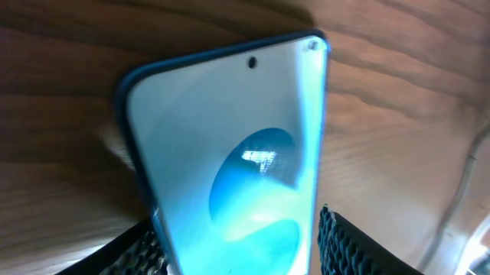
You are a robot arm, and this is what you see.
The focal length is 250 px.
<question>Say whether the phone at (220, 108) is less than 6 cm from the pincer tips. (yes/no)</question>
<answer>Yes</answer>
